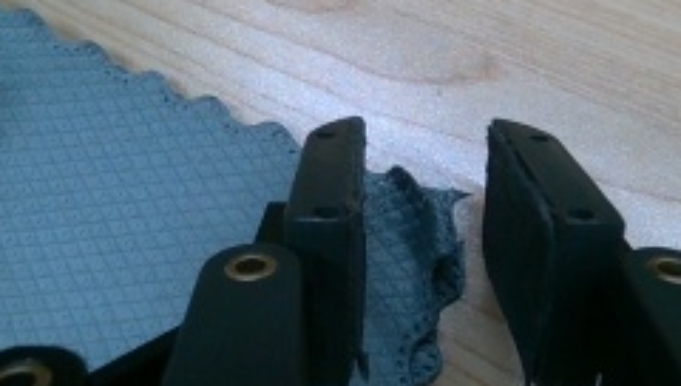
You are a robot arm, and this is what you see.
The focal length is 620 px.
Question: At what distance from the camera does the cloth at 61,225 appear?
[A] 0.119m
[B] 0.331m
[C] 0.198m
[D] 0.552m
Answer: A

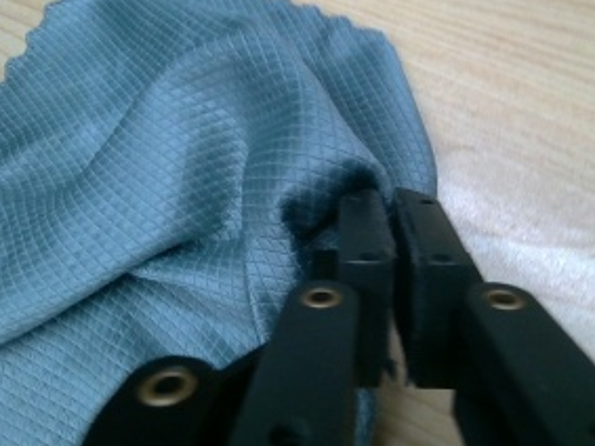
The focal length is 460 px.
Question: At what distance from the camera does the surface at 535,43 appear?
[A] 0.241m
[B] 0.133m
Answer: B

